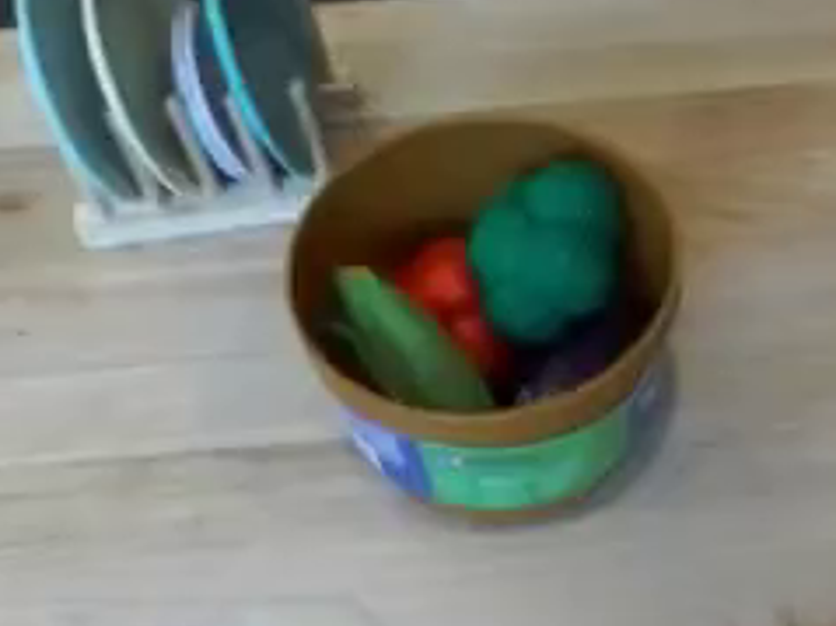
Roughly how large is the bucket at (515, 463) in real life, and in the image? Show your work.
Actual size ≈ 14.9 cm
Edges: (482, 120), (482, 515)
Apparent size = 515 − 120 = 395 px
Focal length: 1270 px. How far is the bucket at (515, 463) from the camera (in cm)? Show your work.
Distance = focal length × actual size / apparent size = 1270 × 14.9 / 395 = 47.9 cm
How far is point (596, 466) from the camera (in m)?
0.469
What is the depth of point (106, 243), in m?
0.578
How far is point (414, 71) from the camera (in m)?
0.635
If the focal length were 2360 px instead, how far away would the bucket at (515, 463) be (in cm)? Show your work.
Distance = focal length × actual size / apparent size = 2360 × 14.9 / 395 = 89.0 cm
